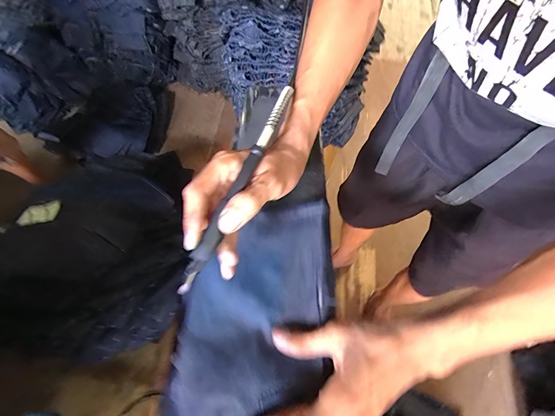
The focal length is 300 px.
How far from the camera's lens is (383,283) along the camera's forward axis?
1242 mm

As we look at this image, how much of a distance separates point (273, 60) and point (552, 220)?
695 mm

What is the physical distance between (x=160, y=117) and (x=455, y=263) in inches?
59.79

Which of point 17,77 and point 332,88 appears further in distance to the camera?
point 17,77

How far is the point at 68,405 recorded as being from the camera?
108.5cm

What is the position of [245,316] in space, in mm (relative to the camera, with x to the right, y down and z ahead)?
(-34, 117, 323)

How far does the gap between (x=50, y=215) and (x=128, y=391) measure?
72.2 centimetres

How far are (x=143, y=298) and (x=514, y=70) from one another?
3.363 ft

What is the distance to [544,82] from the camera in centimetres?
23.5

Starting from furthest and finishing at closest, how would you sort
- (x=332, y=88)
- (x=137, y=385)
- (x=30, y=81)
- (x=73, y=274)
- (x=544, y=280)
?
(x=30, y=81), (x=137, y=385), (x=73, y=274), (x=332, y=88), (x=544, y=280)

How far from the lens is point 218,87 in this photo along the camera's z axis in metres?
1.755

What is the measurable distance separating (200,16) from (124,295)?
1249mm

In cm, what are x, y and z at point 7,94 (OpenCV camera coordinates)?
(-140.7, -59.2, 156.6)

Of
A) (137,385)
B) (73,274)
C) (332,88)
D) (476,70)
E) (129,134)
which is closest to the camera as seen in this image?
(476,70)

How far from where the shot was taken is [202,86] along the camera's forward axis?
5.730ft

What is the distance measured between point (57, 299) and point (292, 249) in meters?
0.735

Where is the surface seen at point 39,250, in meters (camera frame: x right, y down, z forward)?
(-0.620, 0.112, 0.785)

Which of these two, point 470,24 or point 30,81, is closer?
point 470,24

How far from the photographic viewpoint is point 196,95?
5.807 ft

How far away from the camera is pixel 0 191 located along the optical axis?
1468 millimetres

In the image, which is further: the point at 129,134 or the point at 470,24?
the point at 129,134

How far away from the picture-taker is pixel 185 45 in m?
1.466

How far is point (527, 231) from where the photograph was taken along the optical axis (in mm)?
446
